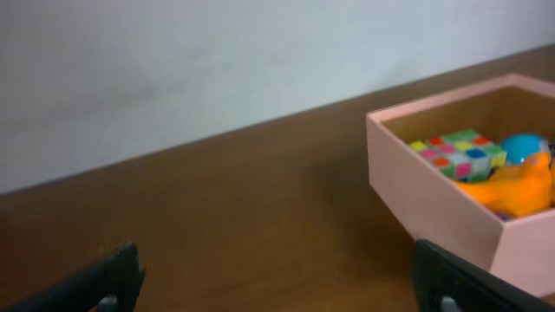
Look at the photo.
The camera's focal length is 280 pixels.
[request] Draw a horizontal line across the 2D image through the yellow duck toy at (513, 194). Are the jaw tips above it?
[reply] no
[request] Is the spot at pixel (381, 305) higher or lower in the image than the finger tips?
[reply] lower
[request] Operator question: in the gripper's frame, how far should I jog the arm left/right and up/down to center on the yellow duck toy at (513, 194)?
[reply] right 17.2 centimeters; down 4.2 centimeters
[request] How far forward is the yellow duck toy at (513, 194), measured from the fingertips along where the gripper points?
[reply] about 10.0 centimeters
